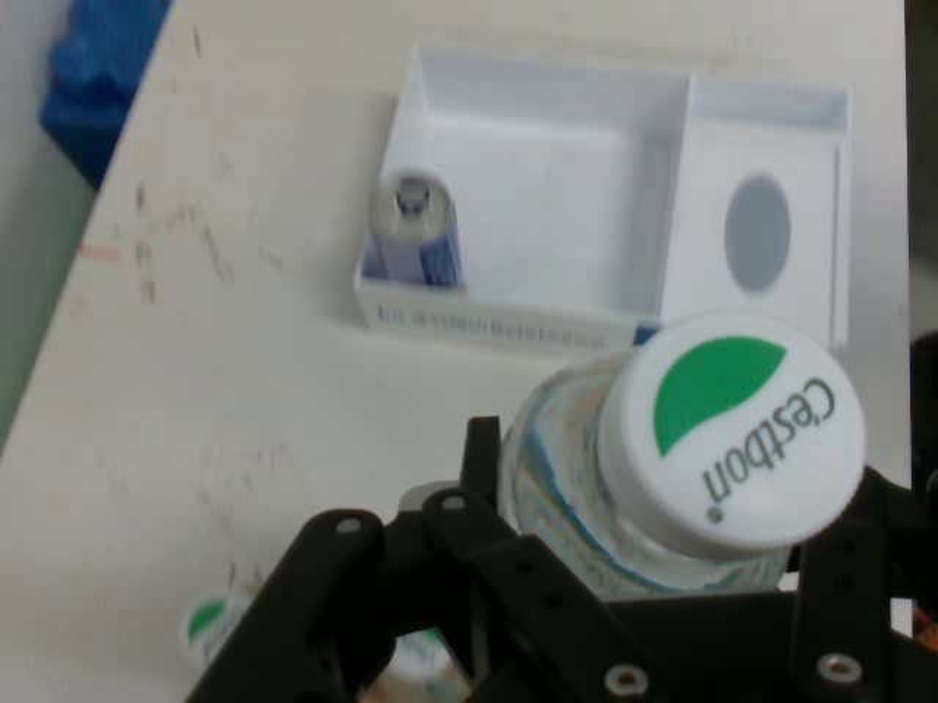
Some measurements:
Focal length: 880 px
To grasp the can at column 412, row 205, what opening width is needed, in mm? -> Just about 48 mm.
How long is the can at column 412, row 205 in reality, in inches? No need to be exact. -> About 3 in, I think.
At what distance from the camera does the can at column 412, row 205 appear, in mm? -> Close to 500 mm.
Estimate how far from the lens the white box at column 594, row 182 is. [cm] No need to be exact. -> Estimated at 65 cm.
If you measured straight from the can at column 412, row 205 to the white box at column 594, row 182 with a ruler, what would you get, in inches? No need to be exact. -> Estimated: 8 in.
